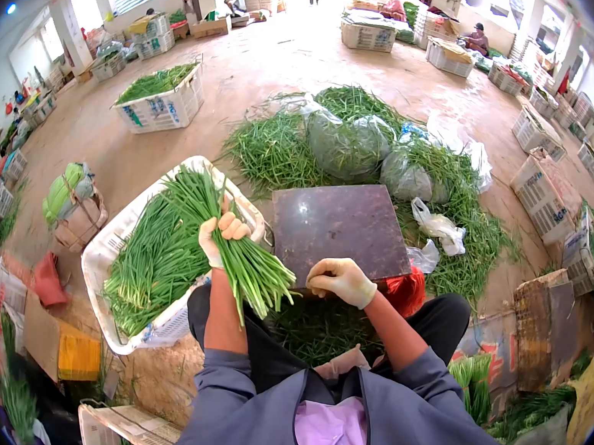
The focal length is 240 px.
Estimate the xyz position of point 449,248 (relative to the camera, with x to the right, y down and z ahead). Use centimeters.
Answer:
(72.4, 12.0, 94.1)

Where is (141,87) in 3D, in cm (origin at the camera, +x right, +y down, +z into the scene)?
(-109.5, -96.0, 118.6)

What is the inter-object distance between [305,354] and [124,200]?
1397 millimetres

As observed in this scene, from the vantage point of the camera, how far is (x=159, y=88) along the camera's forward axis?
1.17 metres

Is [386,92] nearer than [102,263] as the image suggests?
No

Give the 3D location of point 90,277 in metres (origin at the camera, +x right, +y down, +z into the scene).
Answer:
(-0.781, 0.204, 0.612)

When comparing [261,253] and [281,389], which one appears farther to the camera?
[261,253]

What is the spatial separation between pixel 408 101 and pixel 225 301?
2.04m

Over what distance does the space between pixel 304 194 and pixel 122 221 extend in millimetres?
728

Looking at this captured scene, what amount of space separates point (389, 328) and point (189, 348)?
2.699 ft

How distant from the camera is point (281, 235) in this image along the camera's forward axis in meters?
0.78

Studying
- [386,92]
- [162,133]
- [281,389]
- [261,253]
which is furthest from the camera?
[386,92]

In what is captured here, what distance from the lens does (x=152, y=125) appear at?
1.39 m

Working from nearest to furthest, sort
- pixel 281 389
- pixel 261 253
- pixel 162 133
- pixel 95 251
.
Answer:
pixel 281 389 → pixel 261 253 → pixel 95 251 → pixel 162 133

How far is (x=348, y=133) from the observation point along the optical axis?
1.02 m

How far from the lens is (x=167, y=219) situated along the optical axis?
2.462ft

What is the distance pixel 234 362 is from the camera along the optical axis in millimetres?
383

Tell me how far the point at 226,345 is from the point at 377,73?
2505 mm

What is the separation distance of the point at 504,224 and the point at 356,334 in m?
1.21

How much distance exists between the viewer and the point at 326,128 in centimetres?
103.2

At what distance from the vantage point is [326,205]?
838 mm

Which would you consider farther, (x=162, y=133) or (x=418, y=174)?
(x=162, y=133)

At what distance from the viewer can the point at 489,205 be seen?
1.12m
